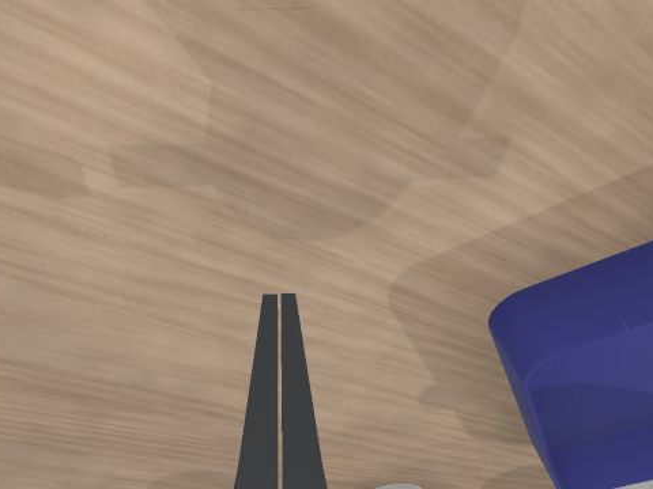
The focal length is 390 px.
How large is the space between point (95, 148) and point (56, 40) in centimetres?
3.3

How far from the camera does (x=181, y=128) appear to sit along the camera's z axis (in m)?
0.122

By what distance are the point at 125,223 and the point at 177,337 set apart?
71 millimetres

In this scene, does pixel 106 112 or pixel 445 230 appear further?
pixel 445 230

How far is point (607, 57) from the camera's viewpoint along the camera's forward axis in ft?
0.426

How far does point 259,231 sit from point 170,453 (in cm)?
20.6

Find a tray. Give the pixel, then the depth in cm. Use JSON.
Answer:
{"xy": [629, 379], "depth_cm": 26.1}

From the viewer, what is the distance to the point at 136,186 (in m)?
0.133

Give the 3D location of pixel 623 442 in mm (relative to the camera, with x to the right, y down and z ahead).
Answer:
(216, 145, 310)

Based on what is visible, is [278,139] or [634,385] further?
[634,385]

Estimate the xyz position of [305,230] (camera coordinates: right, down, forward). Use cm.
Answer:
(-0.9, -0.6, 15.6)

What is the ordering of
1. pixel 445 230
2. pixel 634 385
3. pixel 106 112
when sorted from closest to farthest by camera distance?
pixel 106 112, pixel 445 230, pixel 634 385

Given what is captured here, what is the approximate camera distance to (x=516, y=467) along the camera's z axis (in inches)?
13.74

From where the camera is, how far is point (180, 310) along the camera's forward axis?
17.5 cm

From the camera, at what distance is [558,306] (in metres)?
0.184

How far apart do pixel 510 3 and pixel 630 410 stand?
29.8 centimetres

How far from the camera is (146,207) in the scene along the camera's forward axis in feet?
0.455

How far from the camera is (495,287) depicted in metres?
0.193
